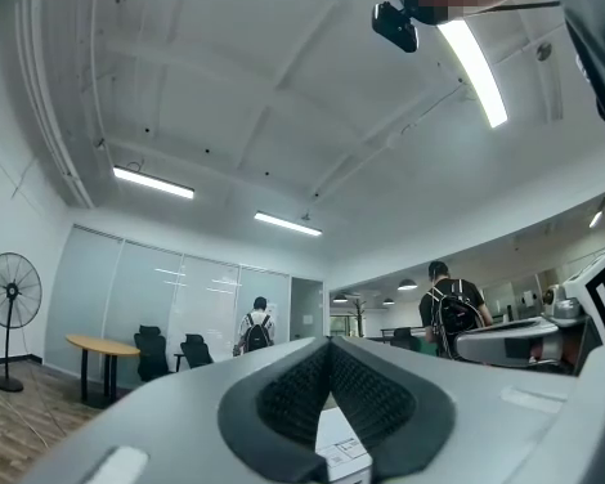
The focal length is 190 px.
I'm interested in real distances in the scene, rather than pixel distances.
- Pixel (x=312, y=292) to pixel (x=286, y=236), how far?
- 1.64 m
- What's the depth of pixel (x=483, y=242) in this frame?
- 2.50 m
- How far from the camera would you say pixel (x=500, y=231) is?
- 2.31 m
